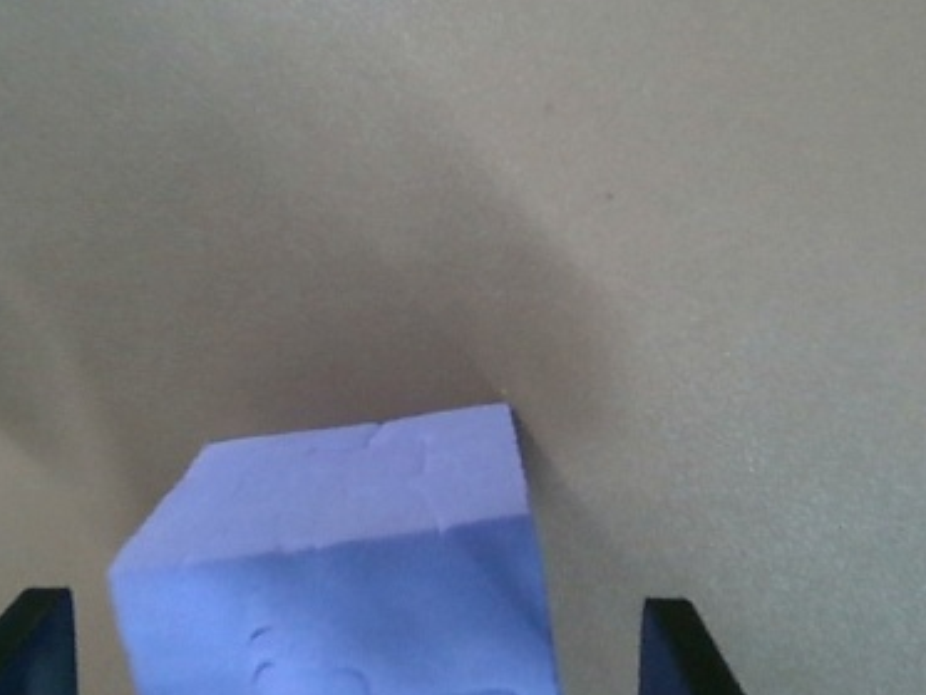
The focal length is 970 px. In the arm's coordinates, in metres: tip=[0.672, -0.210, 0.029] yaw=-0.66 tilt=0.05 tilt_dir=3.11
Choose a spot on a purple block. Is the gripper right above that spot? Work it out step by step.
Purple block: pixel (331, 611)
Where the gripper would land: (359, 644)
Error right in the picture: about 0.001 m
Error up in the picture: about 0.023 m
Picture right, in the arm's axes = (cos(yaw), sin(yaw)) = (cos(-0.66), sin(-0.66)) = (0.790, -0.613)
Picture up, in the arm's axes = (-sin(yaw), cos(yaw)) = (0.613, 0.790)
Move = error right * picture right + error up * picture up = 0.001 * (0.790, -0.613) + 0.023 * (0.613, 0.790) = (0.015, 0.018) m
New position = tip + move = (0.672, -0.210) + (0.015, 0.018) = (0.687, -0.192) m
Length of the move = sqrt(0.015^2 + 0.018^2) = 0.023 m
Lined up (within 0.02 m)? 0.023 >= 0.02, so no
